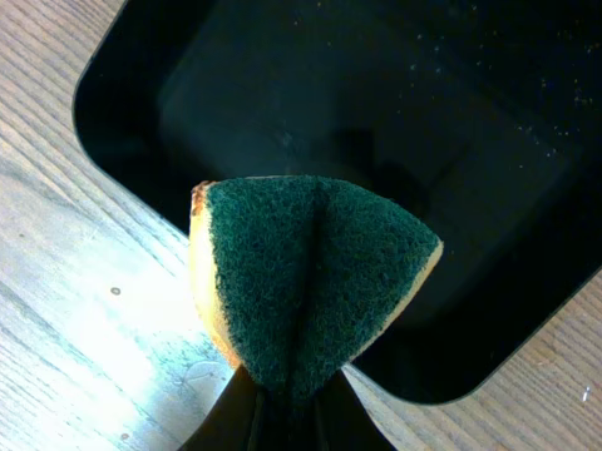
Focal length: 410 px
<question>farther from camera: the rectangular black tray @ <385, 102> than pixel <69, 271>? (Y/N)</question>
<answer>N</answer>
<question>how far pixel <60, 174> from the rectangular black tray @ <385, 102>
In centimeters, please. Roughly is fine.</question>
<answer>16</answer>
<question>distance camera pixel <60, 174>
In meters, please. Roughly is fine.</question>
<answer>0.19</answer>
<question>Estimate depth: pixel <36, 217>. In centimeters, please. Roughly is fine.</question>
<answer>20</answer>
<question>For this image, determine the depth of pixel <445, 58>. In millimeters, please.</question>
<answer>170</answer>
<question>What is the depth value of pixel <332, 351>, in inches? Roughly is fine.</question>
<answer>3</answer>
